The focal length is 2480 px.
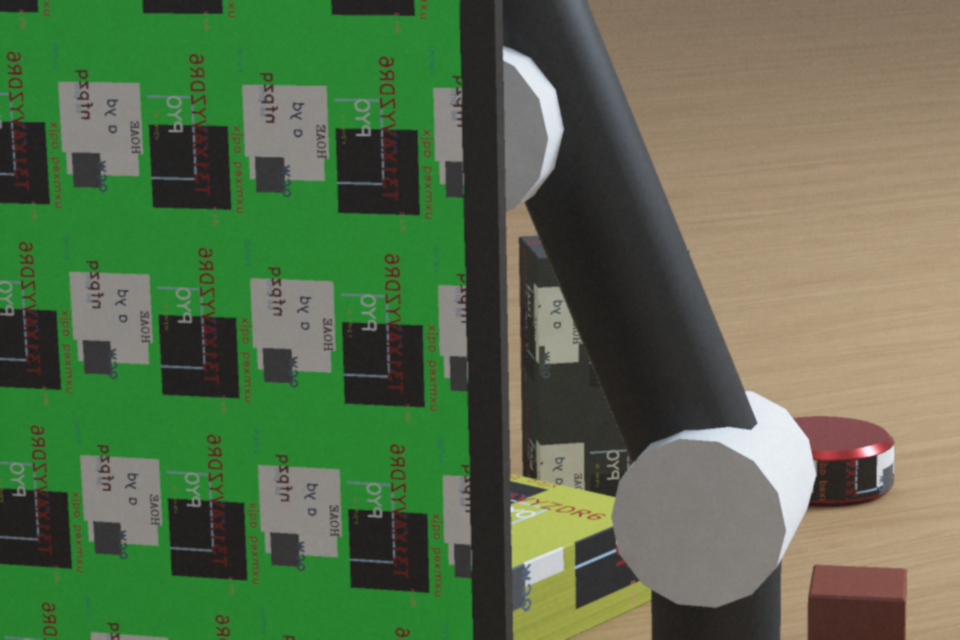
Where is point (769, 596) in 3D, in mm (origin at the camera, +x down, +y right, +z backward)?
(109, 114, -978)

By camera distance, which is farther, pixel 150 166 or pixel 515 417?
pixel 515 417

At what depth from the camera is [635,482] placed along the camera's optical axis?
955mm

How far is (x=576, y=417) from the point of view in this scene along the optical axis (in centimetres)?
144.9

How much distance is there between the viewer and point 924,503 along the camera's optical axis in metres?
1.486

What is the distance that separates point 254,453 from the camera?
25.96 inches

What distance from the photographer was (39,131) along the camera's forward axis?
2.143 feet

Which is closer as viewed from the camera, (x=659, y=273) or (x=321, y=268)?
(x=321, y=268)

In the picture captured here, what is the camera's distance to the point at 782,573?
4.490ft

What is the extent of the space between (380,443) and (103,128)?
11.0 cm

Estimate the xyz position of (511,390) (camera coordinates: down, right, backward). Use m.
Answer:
(0.050, 0.022, -1.758)

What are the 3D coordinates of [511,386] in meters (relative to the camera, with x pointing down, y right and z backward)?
(0.047, 0.022, -1.769)

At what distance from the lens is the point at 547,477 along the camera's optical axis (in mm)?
1455

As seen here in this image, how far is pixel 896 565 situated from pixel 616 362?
18.52 inches

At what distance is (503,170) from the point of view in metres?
0.631

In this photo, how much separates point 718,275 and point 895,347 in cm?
28.3

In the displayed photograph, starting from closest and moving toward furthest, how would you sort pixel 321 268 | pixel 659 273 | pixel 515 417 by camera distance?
pixel 321 268
pixel 659 273
pixel 515 417

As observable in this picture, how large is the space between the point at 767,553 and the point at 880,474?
55.5cm

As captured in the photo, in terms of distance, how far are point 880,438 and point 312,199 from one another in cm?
91.1

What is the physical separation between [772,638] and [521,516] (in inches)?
13.45

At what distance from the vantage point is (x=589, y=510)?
1320mm

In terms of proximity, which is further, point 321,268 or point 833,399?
point 833,399

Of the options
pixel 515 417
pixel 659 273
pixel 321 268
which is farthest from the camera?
pixel 515 417
